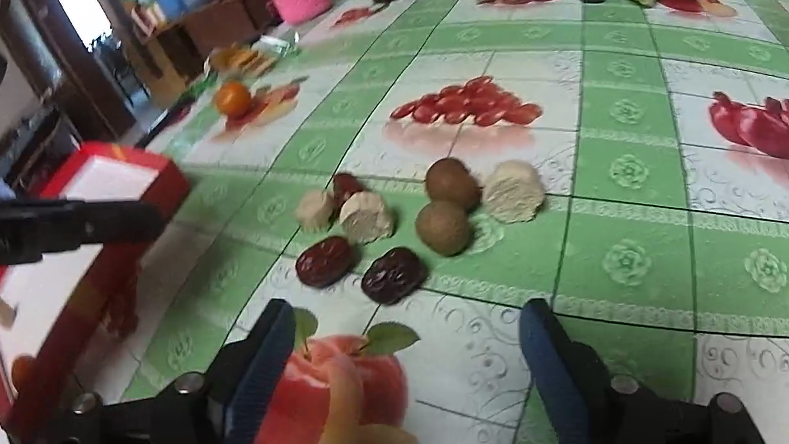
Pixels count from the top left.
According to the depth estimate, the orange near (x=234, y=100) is 320 mm from the camera.
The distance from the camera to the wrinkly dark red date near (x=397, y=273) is 153 mm.
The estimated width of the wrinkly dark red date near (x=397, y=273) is 26 mm.
